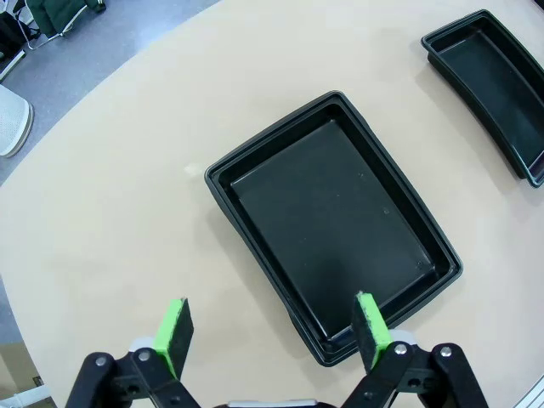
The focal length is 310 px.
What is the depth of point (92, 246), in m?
0.286
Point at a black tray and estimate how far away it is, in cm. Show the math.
Pixel: (335, 225)
Opposite edges: (263, 270), (404, 179)
Span in the image = sqrt((404 - 263)**2 + (270 - 179)**2) = 168 px
Actual span ~ 13.3 cm
Distance from the camera = focal length * actual span / span in the image = 310 * 13.3 / 168 = 24.5 cm
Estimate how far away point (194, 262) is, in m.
0.270
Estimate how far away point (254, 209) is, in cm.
27.0
